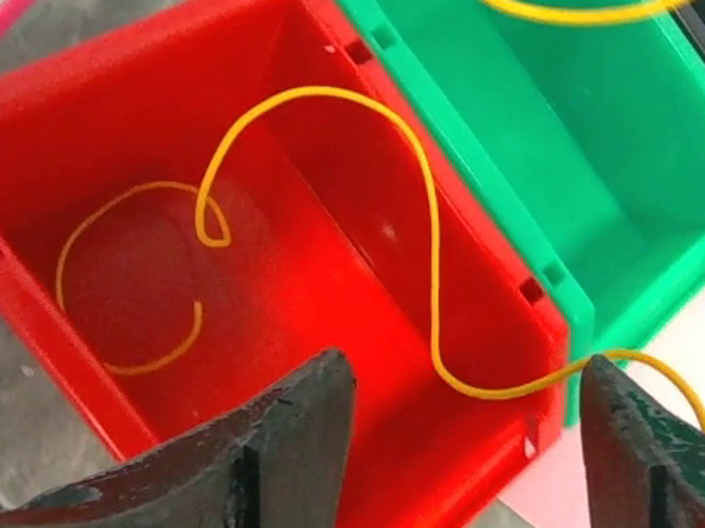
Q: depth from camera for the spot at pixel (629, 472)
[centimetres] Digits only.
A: 9.2
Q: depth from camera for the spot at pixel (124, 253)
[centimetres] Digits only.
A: 26.7
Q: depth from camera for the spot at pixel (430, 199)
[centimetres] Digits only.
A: 22.3
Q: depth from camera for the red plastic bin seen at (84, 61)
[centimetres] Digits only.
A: 20.0
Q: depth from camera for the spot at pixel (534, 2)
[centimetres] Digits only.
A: 30.7
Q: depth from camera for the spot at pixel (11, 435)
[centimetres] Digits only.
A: 24.7
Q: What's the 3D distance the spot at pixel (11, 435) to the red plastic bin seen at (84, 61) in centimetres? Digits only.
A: 11.9
